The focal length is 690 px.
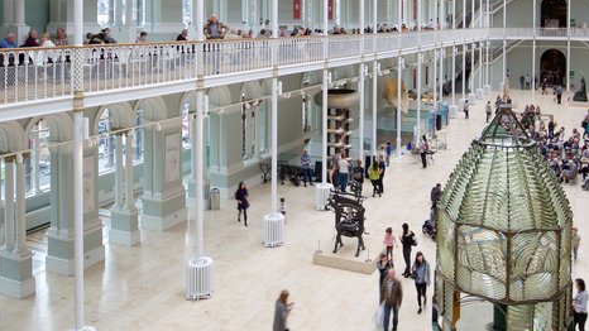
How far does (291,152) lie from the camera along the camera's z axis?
26.3 meters

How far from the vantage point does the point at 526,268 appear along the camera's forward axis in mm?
4251

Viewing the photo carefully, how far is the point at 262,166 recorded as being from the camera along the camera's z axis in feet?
78.2

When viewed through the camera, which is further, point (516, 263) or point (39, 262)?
point (39, 262)

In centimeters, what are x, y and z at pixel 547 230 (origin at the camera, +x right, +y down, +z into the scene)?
(155, 39, 418)

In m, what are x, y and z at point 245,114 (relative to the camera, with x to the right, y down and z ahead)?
(-1.62, -1.77, 23.58)

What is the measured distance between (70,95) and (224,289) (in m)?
5.40

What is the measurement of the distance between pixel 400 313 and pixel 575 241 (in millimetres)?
4244

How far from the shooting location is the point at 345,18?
32500 mm

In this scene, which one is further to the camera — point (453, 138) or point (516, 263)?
point (453, 138)

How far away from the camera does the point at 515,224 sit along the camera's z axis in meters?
4.32

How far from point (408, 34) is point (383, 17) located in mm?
12044

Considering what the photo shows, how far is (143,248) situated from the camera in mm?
17231

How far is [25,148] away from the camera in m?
14.9

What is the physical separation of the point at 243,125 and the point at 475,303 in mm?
18436

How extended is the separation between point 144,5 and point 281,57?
13.9 feet

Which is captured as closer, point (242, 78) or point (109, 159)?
point (242, 78)

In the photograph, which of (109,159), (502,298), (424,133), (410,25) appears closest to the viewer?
(502,298)

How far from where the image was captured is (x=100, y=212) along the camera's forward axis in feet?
65.5

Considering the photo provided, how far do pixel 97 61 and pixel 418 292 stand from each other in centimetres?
689

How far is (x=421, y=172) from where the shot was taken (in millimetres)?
23670

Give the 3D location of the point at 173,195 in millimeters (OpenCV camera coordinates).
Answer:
(-3220, 759, 19119)

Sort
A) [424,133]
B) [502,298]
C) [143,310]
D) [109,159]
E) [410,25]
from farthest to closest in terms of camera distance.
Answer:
[410,25]
[424,133]
[109,159]
[143,310]
[502,298]
